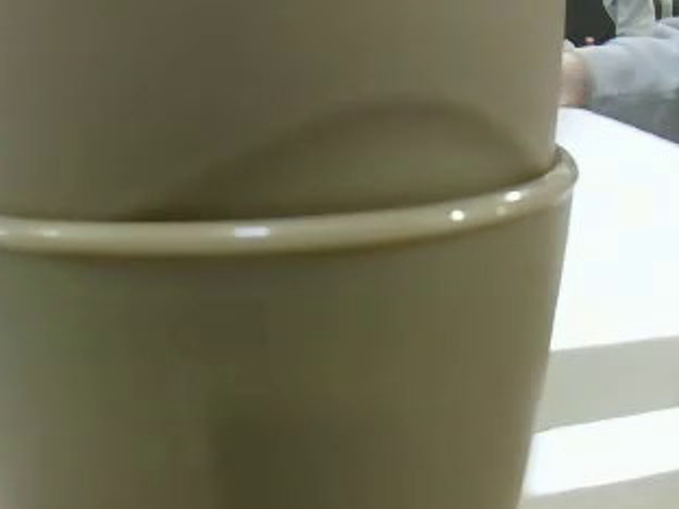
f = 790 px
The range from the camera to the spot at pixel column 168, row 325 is 6.9 cm.
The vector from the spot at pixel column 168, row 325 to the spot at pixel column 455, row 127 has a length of 3.1 cm.
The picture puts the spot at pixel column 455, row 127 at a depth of 6.9 cm.
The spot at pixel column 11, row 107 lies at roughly 6.7 cm from the camera.
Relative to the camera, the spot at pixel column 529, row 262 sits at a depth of 7.7 cm.
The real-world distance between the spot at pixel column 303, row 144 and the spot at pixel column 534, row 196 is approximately 2.5 cm.
